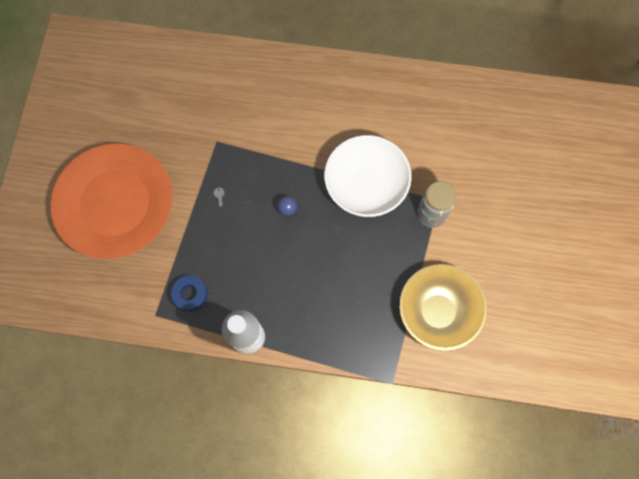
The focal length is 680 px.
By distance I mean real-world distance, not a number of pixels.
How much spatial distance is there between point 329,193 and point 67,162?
0.560m

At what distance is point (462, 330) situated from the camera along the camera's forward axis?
4.246ft

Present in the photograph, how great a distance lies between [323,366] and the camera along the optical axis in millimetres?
1298

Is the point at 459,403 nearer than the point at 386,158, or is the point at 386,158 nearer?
the point at 386,158

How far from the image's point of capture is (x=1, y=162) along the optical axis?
2.355 meters

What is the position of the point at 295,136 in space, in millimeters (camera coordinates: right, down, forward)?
(-52, -218, 1426)

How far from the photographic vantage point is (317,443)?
2093 mm

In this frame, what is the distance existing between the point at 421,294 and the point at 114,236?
0.629 meters

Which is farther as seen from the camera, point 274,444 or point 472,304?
point 274,444

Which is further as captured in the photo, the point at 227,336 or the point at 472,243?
the point at 472,243

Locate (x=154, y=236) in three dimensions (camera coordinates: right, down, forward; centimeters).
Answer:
(-33.1, -0.7, 135.1)

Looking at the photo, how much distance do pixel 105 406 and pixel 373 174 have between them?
1.264 m

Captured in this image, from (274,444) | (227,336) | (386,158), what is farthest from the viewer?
(274,444)

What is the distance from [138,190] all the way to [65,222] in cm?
15.8

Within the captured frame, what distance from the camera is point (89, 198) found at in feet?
4.561

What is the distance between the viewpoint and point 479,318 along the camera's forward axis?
1.277 metres

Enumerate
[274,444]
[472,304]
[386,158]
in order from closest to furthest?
[472,304], [386,158], [274,444]

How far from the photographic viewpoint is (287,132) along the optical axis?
142.9cm

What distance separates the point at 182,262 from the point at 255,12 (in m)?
1.453

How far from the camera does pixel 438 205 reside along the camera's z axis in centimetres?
125.5

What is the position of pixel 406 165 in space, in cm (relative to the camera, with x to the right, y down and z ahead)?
(17.5, -14.9, 135.0)

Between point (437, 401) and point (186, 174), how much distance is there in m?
1.163

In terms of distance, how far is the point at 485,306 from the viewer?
1.268 metres
